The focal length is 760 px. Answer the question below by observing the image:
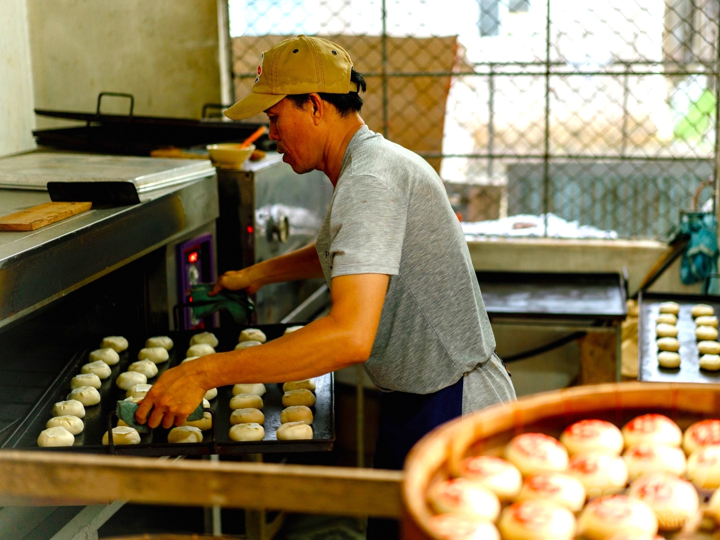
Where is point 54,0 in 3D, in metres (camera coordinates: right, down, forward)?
(-1.30, -1.15, 3.25)

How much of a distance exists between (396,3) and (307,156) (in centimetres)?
233

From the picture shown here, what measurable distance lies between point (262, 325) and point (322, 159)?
719 mm

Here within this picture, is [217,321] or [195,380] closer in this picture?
[195,380]

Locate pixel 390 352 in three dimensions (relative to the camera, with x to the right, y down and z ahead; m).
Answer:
(0.07, 0.18, 1.67)

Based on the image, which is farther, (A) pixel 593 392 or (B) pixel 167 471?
(A) pixel 593 392

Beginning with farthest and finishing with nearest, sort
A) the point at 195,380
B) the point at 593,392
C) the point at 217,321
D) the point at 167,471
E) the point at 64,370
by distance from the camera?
the point at 217,321, the point at 64,370, the point at 195,380, the point at 593,392, the point at 167,471

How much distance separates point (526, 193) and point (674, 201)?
0.99 metres

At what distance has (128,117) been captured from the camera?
9.36ft

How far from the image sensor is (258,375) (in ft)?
4.57

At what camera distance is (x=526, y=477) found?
95cm

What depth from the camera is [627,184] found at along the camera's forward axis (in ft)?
17.5

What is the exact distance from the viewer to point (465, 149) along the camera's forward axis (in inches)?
271

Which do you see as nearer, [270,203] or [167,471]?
[167,471]

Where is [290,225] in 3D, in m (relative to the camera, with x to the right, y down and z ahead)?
(-0.28, -0.18, 3.07)

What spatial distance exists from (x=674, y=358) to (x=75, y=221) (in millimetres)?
1888

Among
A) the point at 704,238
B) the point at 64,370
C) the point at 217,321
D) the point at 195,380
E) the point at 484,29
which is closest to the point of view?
the point at 195,380

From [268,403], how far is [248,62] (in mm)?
2432

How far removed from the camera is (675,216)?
5.12 metres

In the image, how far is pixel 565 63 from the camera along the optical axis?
137 inches

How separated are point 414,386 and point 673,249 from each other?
89.0 inches

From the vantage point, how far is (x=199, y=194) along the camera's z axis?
2352 mm

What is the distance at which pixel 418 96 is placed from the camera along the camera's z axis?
383 cm
